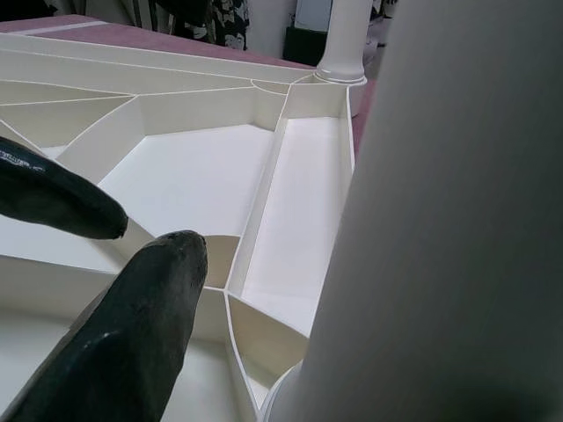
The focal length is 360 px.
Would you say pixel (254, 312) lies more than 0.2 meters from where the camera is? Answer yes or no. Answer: No.
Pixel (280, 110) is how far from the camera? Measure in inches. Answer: 14.4 inches.
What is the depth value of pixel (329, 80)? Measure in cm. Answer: 38.6 centimeters.
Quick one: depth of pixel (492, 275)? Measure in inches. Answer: 1.8 inches.
